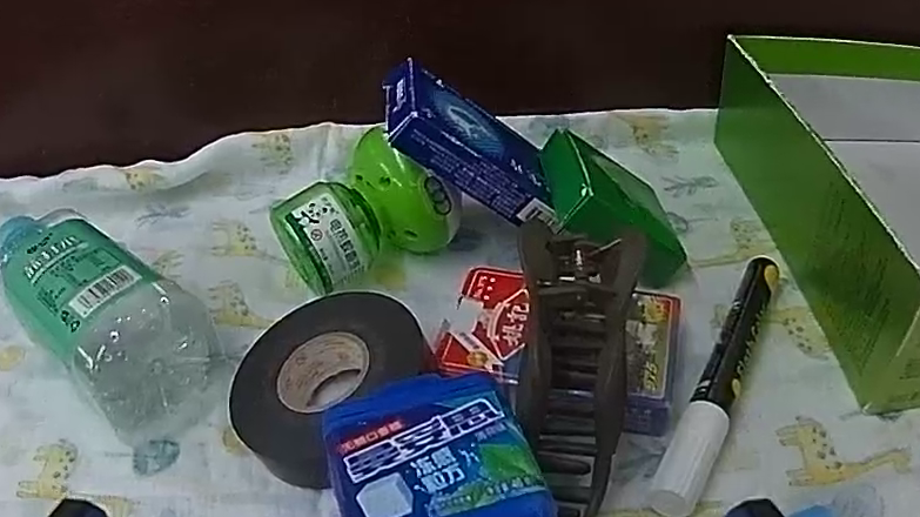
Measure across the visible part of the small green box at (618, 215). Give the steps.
Physical size ≈ 7.6 cm
Edges: (541, 162), (685, 261)
Apparent size = √((685 - 541)² + (261 - 162)²) = 175 px
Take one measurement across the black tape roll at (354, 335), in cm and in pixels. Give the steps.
Physical size ≈ 7.4 cm
Edges: (256, 453), (391, 298)
Apparent size = √((391 - 256)² + (453 - 298)²) = 206 px
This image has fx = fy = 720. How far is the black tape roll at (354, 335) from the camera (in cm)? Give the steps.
Distance from the camera = focal length · physical size / apparent size = 720 · 7.4 / 206 = 25.9 cm
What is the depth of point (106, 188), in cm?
36.5
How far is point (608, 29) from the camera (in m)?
0.35
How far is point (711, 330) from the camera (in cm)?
28.1
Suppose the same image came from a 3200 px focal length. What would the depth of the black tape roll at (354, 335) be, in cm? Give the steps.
Distance from the camera = focal length · physical size / apparent size = 3200 · 7.4 / 206 = 115.0 cm
